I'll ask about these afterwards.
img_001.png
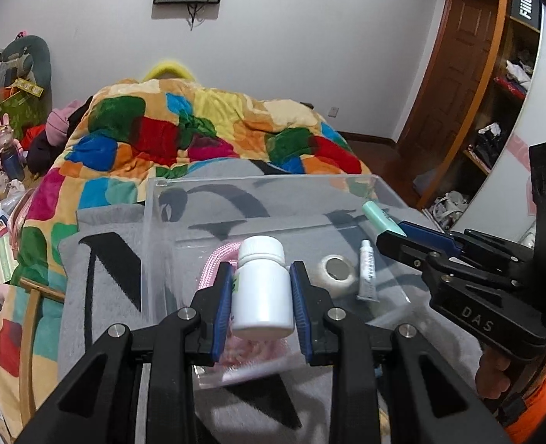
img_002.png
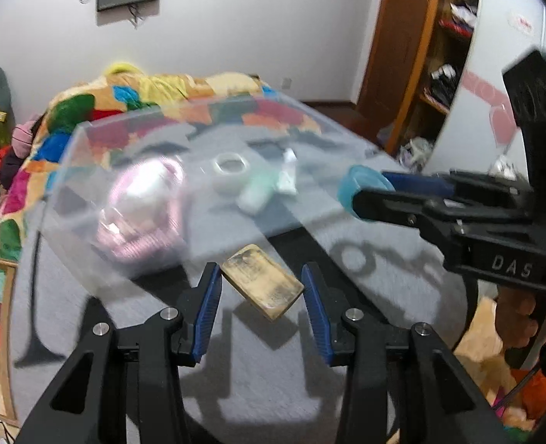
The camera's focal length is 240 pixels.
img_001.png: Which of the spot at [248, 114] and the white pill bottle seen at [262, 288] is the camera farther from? The spot at [248, 114]
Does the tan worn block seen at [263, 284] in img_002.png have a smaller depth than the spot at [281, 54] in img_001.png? Yes
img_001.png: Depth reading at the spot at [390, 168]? 74.7 in
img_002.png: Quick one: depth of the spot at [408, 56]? 55.9 in
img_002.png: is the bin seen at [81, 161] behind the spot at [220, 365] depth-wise Yes
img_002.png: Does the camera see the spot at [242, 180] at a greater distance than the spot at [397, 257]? No
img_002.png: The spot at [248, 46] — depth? 55.1 in
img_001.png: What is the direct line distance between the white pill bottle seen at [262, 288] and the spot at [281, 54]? 67.6 in
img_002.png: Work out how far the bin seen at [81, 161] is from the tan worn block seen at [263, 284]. 7.9 in
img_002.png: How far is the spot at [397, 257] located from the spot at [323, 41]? 85.0 in
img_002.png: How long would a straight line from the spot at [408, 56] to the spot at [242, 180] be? 87.7 in
